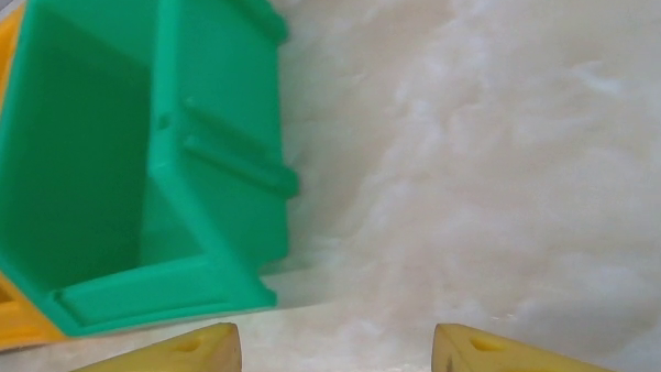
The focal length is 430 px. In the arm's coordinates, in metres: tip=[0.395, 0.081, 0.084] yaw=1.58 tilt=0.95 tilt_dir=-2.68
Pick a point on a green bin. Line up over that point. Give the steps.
Green bin: at (125, 155)
Where the gripper would land: (445, 346)
Offset right in the image ≈ -0.172 m
Offset up in the image ≈ 0.106 m
Image right, in the arm's axes = (cos(yaw), sin(yaw)) = (cos(1.58), sin(1.58)) = (-0.009, 1.000)
Image up, in the arm's axes = (-sin(yaw), cos(yaw)) = (-1.000, -0.009)
Move = offset right · image right + offset up · image up = -0.172 · (-0.009, 1.000) + 0.106 · (-1.000, -0.009) = (-0.104, -0.173) m
Goal = tip + move = (0.395, 0.081) + (-0.104, -0.173) = (0.291, -0.092) m
Distance to move = √((-0.104)² + (-0.173)²) = 0.202 m
Lined up before the move (within 0.02 m)? 0.202 ≥ 0.02, so no
